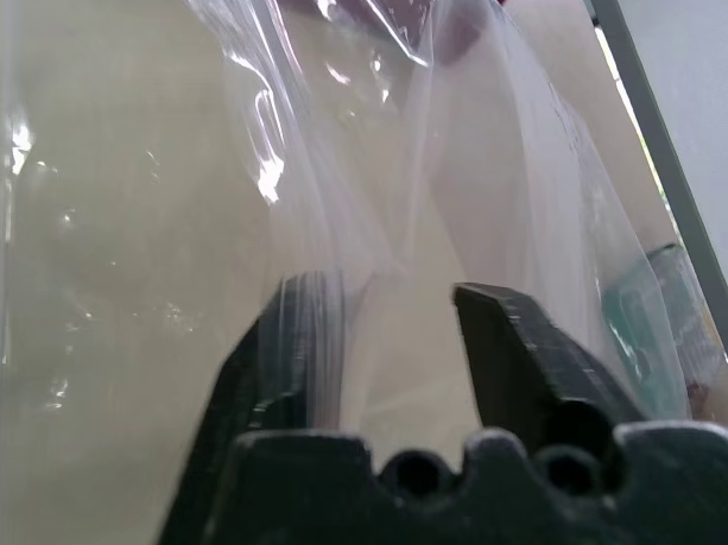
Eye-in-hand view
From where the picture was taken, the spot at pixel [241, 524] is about 0.050 meters away.
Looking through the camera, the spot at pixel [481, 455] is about 0.058 meters away.
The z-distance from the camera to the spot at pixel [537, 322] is 0.077 meters.
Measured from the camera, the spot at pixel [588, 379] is 0.066 meters away.
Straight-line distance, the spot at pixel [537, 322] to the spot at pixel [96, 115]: 0.154 meters.
